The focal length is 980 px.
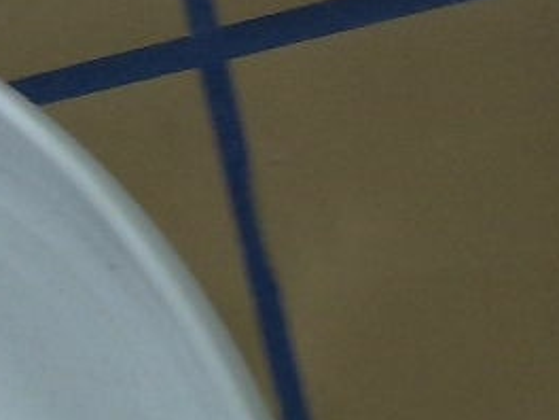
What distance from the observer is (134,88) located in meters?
0.301

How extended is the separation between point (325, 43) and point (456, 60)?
38 mm

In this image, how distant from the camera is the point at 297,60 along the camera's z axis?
0.289m

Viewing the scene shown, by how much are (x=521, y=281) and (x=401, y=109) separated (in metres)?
0.060

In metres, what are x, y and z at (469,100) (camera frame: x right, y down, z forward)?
(0.053, -0.031, 0.278)

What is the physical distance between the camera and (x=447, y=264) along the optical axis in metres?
0.287

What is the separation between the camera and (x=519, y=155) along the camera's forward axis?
277 millimetres

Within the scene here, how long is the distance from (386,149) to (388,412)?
0.079m

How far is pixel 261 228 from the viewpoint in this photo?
0.980 feet

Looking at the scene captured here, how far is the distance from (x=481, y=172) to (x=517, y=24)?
42 mm

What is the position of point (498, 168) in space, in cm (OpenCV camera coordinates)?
(6.2, -1.2, 27.9)

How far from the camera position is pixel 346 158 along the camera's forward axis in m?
0.290

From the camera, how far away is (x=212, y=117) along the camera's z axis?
0.298 meters

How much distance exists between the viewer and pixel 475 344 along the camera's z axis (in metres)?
0.288

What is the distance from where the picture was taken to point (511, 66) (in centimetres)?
27.4

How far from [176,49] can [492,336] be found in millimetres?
127

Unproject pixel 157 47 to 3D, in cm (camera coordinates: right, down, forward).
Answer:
(-3.7, -5.0, 29.9)

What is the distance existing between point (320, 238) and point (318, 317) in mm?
24
